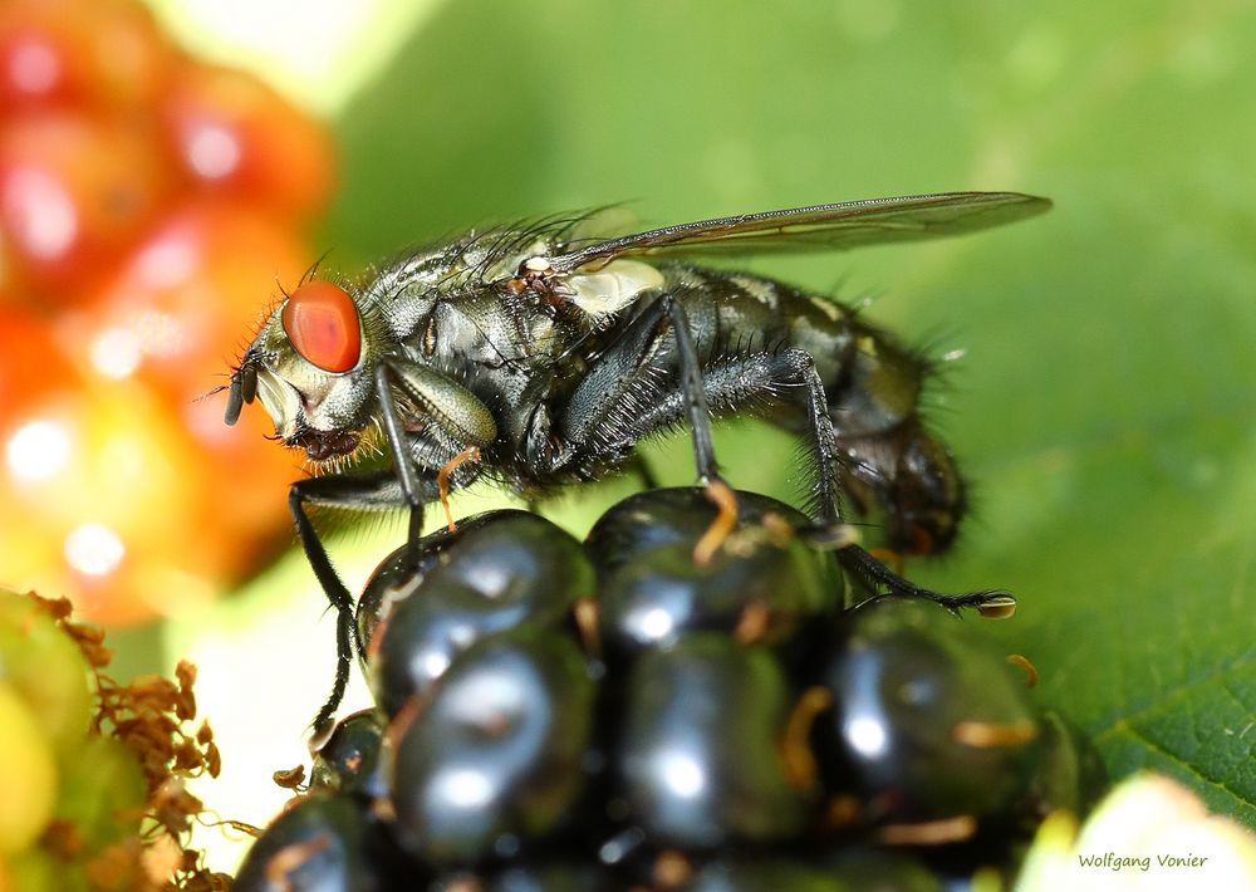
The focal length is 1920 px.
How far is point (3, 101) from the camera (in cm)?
3.7
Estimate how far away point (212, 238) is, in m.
0.037
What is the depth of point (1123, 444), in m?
0.036
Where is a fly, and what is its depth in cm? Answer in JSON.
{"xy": [609, 368], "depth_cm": 3.0}
